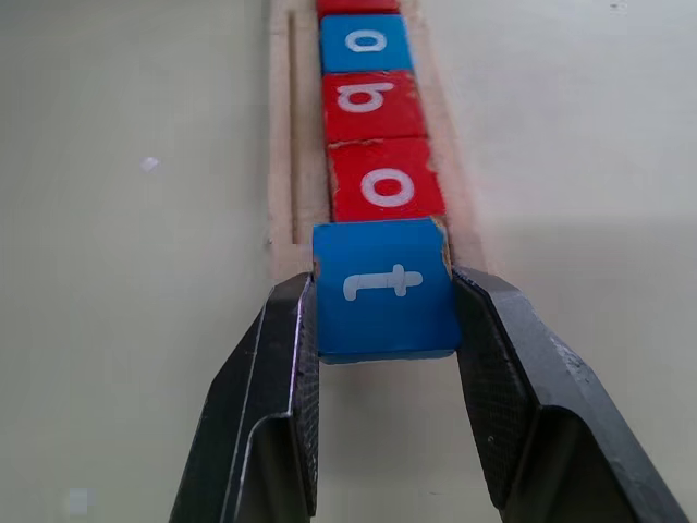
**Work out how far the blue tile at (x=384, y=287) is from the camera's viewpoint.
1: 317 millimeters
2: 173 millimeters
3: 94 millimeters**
3

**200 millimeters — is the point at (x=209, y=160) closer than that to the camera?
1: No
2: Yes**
2

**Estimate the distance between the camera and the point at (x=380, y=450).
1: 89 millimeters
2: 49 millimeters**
1

